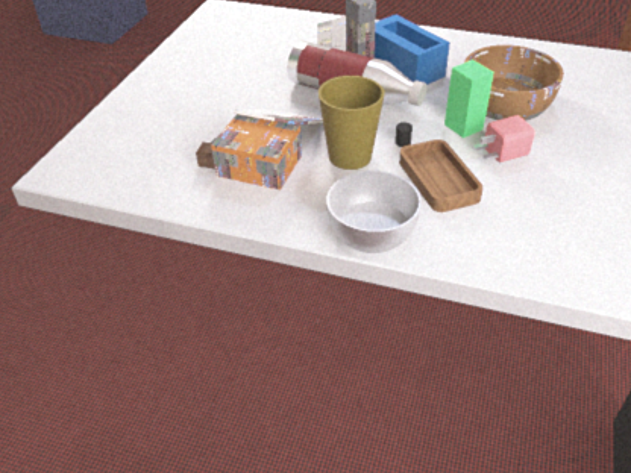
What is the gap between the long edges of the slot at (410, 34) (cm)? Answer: 3.0 cm
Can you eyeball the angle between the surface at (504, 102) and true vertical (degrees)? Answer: 6°
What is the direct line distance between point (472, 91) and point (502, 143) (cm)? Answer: 7.2 cm
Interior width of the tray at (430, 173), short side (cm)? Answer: 5.1 cm
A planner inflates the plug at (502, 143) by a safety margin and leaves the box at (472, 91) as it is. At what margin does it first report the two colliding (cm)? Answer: 2.7 cm
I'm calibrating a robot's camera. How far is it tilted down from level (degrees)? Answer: 43°
